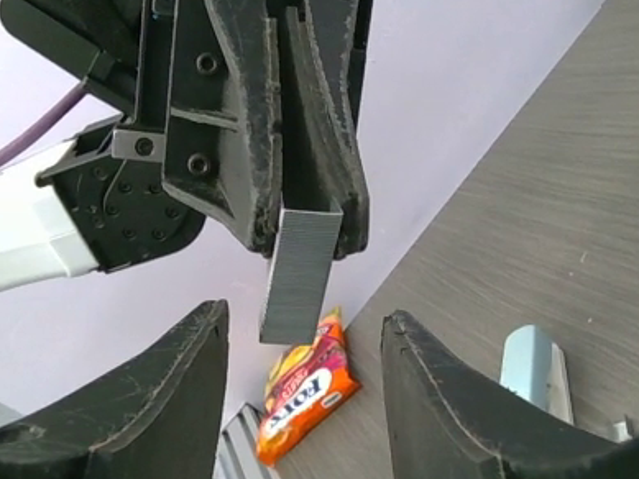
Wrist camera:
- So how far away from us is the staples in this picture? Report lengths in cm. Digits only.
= 13.8
